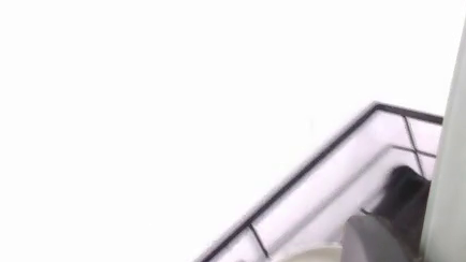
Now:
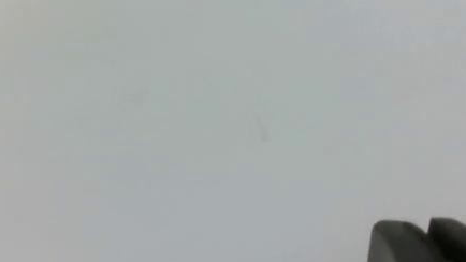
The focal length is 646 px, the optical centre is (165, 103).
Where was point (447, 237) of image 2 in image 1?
on the gripper
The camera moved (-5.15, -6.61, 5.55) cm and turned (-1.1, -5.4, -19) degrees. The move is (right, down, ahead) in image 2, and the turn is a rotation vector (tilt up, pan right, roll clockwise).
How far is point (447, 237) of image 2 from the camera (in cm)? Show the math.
In image 1: it moves with the camera, so can't triangulate
Estimated depth ≈ 10.3 cm
